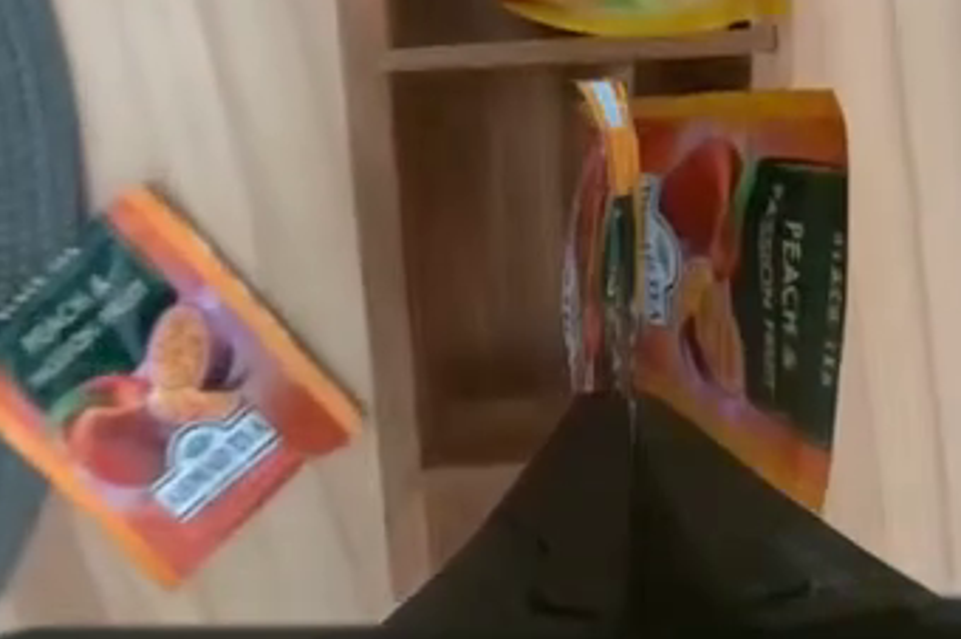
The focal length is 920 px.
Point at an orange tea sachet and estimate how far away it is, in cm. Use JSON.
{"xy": [131, 371], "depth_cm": 20.9}
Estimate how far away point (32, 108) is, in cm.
20.1
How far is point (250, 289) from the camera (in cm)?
21.1
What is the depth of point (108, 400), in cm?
21.0
